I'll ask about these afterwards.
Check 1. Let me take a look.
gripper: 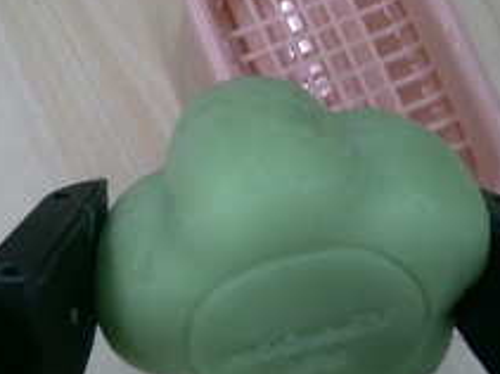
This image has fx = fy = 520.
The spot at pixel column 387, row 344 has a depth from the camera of 0.08 metres.
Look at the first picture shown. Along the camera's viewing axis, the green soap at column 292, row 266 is 0.07 metres out.
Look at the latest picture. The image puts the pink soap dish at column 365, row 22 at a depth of 0.19 metres.
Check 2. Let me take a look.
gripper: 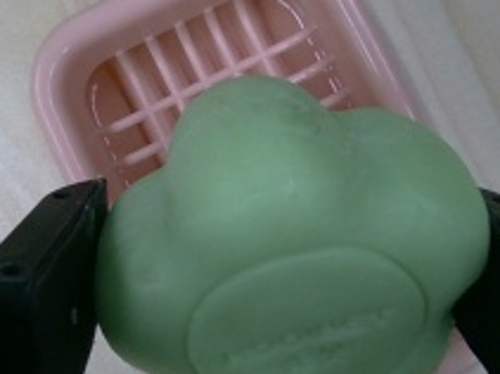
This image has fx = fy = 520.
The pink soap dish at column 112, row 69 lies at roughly 0.13 metres from the camera.
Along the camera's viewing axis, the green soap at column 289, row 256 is 0.07 metres out.
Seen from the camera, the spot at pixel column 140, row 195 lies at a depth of 0.08 metres.
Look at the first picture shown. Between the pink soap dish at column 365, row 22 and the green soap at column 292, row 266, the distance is 0.14 metres.
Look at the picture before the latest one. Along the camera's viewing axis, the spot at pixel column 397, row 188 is 0.07 metres out.
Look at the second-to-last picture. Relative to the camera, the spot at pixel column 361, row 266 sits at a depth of 0.07 metres.
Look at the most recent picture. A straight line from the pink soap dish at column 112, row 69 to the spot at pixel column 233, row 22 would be 0.03 metres long.
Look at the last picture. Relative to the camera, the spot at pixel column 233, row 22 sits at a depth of 0.13 metres.
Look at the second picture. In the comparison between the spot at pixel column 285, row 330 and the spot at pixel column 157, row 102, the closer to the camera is the spot at pixel column 285, row 330.
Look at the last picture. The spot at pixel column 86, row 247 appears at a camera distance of 0.08 metres.
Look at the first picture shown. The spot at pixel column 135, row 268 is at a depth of 0.07 metres.
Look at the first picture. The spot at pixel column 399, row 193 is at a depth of 0.07 metres.
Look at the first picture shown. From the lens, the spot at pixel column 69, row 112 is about 0.19 metres away.
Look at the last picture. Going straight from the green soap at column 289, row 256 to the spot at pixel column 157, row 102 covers 0.08 metres.
